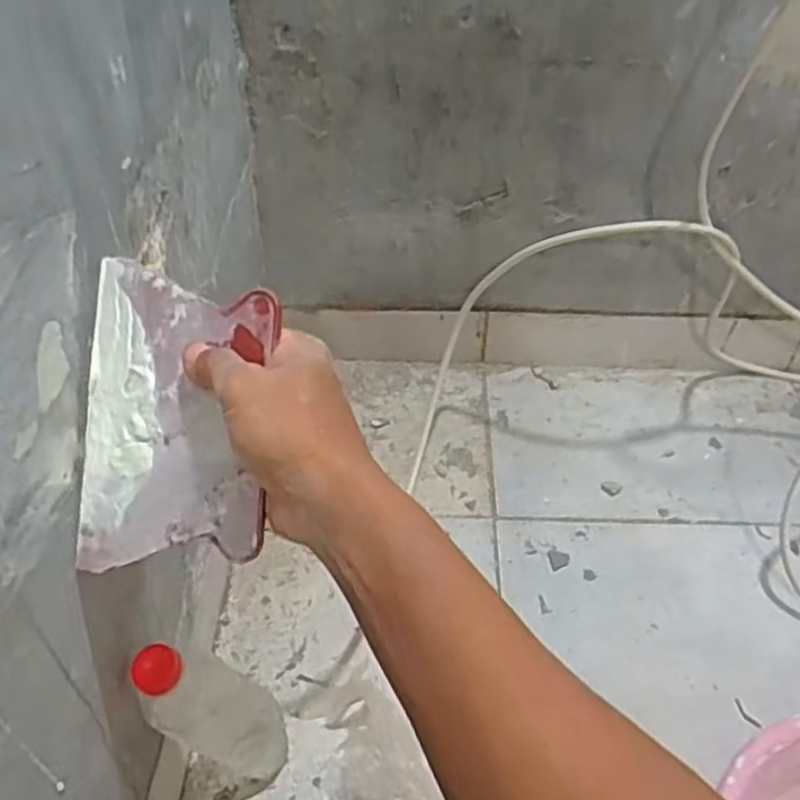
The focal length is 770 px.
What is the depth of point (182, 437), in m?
0.407
